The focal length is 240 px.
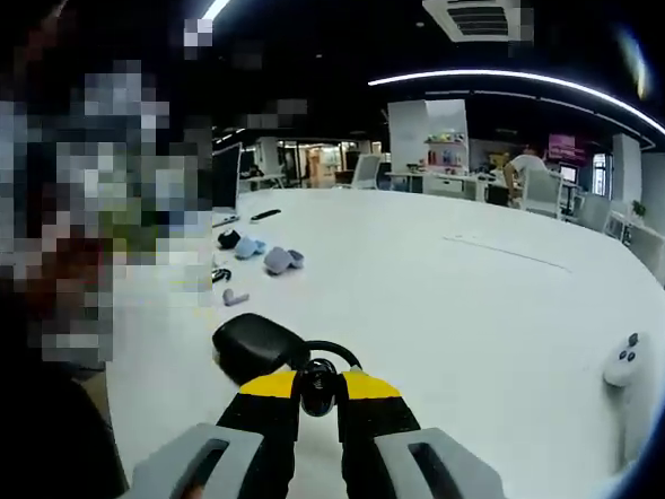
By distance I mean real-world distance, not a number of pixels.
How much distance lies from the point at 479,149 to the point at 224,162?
5282mm

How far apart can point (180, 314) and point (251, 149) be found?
5627 millimetres

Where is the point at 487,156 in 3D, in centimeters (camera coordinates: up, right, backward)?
(206.4, 338.8, -413.0)

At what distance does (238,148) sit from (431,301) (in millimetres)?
743

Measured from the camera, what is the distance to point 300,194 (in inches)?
47.80

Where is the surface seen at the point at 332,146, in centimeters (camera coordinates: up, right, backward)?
(234.7, 1.5, -506.2)

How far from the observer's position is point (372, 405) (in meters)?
0.07

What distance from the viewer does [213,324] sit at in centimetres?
23.4

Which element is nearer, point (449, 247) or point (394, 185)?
point (449, 247)

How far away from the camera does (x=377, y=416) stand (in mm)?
66

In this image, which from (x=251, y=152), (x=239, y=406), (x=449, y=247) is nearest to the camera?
(x=239, y=406)

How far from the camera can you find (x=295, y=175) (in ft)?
17.27

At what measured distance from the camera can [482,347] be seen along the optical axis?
0.576 ft

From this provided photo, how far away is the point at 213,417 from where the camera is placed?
12.6cm

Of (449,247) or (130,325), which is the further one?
(449,247)

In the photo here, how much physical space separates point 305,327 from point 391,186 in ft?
14.06

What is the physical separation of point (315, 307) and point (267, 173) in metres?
5.54

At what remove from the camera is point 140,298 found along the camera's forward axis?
0.29 metres

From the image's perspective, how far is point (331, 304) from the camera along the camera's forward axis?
26.8 cm

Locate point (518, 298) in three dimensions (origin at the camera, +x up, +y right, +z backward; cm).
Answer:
(-6.0, 24.1, -23.4)

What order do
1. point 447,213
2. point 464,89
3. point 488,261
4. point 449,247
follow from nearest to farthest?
point 488,261 → point 449,247 → point 447,213 → point 464,89

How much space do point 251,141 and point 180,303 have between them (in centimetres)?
562.9

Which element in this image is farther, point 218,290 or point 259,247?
point 259,247
